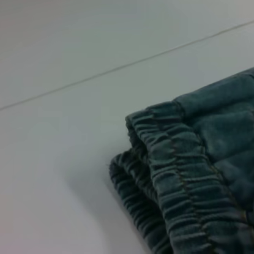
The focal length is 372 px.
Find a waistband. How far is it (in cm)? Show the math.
Location: (175, 187)
Opposite edges: (156, 198), (219, 173)
Apparent size = sqrt((219 - 156)^2 + (198 - 173)^2) = 68 px
Actual size ≈ 4.4 cm
Distance from the camera = focal length * actual size / apparent size = 372 * 4.4 / 68 = 24.1 cm
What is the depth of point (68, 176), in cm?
28.2
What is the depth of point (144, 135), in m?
0.258
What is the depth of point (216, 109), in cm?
28.1
